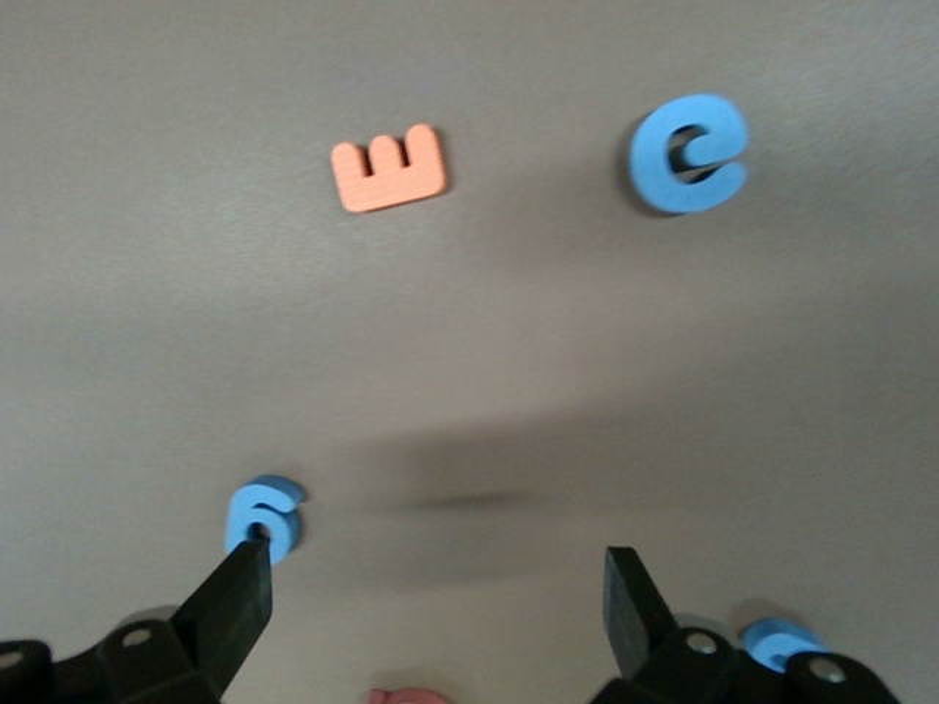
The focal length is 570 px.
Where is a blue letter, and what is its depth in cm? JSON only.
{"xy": [715, 116], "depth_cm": 15.7}
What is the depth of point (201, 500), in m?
0.212
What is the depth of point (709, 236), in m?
0.172
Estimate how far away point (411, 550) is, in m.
0.209
